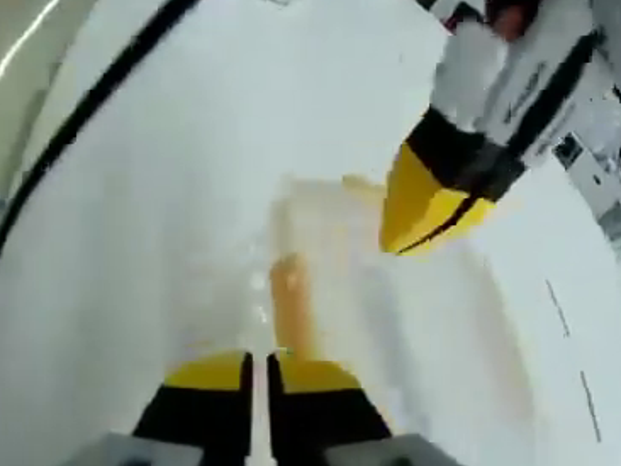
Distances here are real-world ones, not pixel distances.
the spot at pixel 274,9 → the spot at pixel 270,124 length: 20.7 centimetres
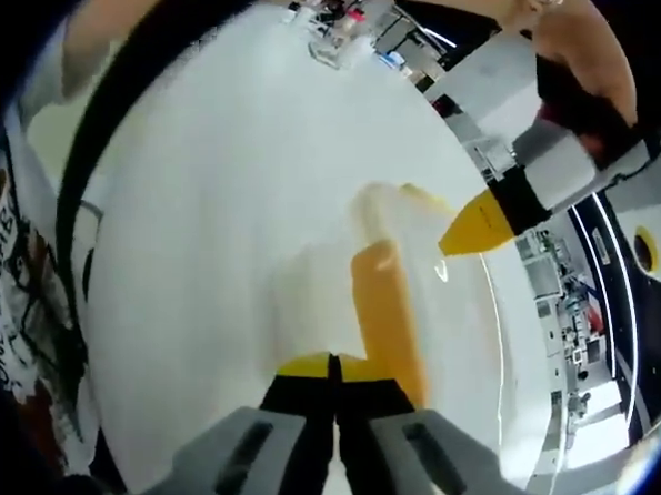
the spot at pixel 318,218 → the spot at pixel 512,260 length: 81.4 centimetres
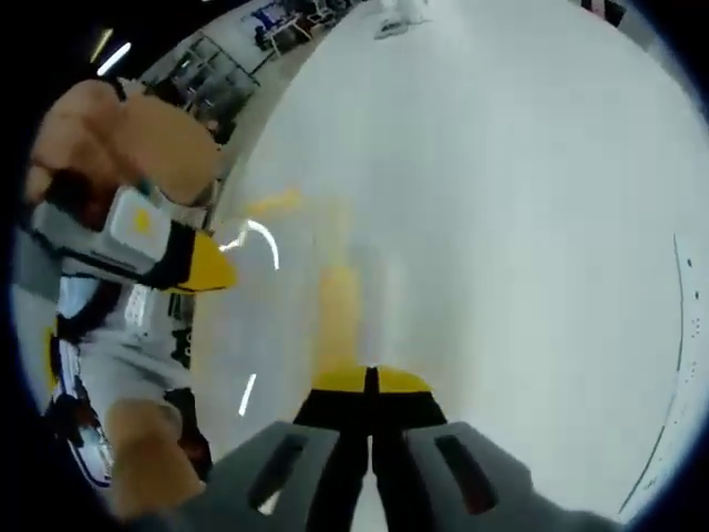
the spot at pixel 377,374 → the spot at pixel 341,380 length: 1.6 centimetres
